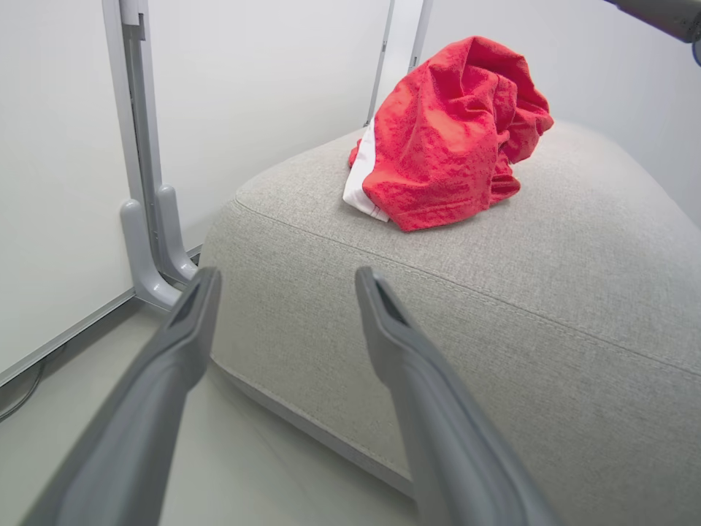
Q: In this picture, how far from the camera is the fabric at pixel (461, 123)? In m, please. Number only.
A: 0.311
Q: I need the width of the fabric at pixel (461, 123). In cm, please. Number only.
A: 14.2
